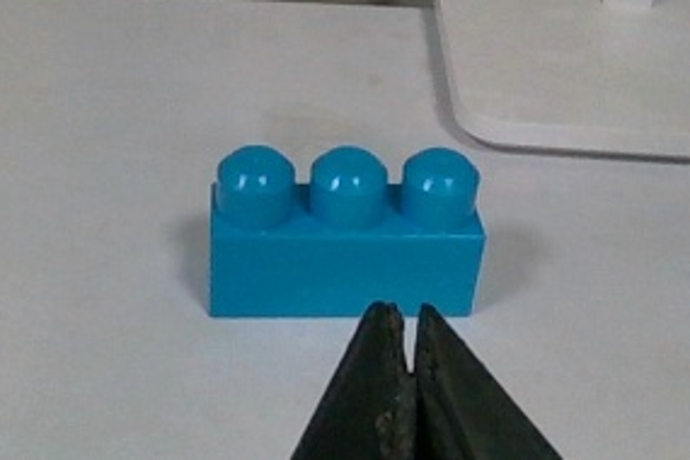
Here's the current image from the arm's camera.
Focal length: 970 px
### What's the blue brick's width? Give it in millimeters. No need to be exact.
about 64 mm

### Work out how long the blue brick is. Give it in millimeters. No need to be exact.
about 95 mm

